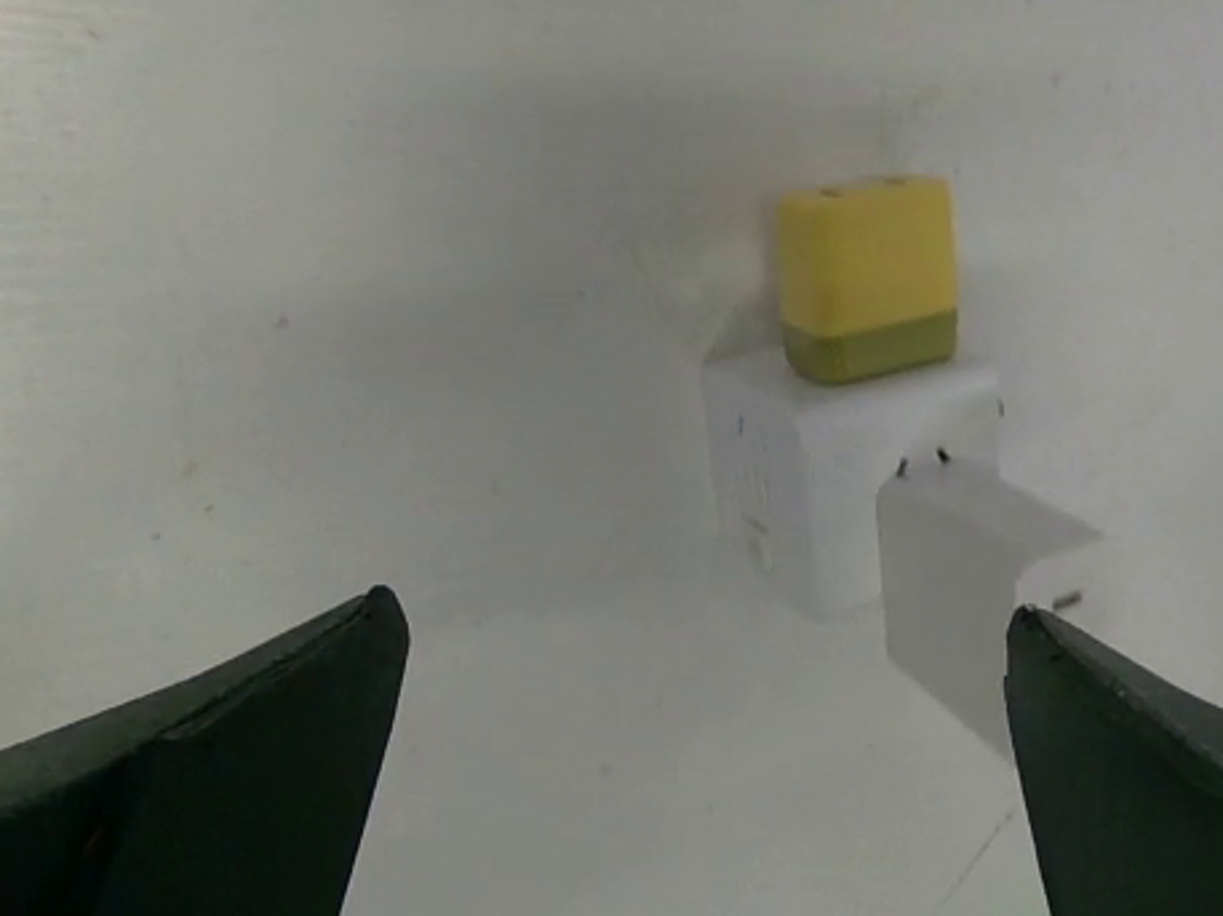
Can I get the width of the yellow plug block? Measure in cm. Use a full sentence. Width-wise, the yellow plug block comes in at 4 cm.
What's the camera's distance to the yellow plug block? Measure in cm. Use a full sentence. From the lens, the yellow plug block is about 25 cm away.
